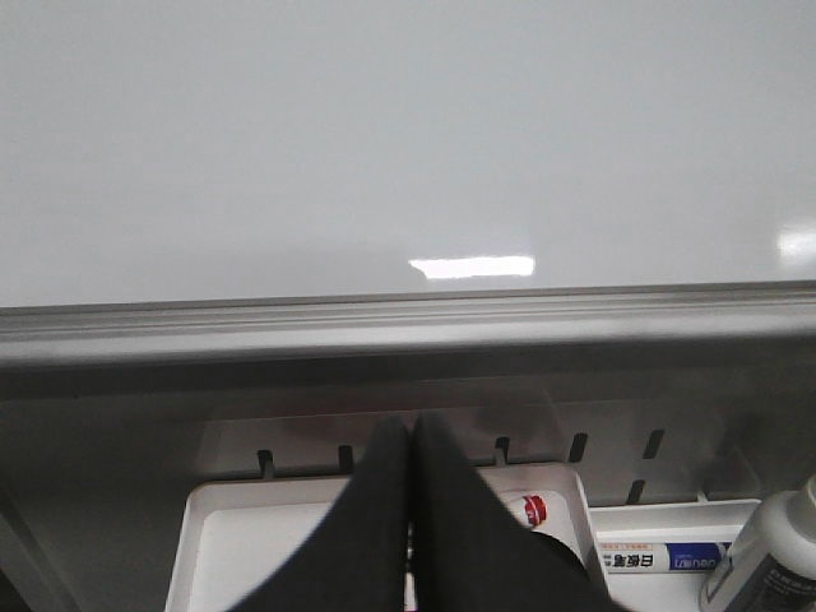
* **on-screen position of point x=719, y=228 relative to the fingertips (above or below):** above
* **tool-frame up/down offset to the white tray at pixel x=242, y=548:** down by 0.16 m
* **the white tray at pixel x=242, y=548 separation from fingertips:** 0.23 m
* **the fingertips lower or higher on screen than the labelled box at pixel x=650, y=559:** higher
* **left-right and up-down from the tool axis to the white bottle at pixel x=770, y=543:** right by 0.16 m; down by 0.13 m
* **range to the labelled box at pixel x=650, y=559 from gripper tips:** 0.28 m
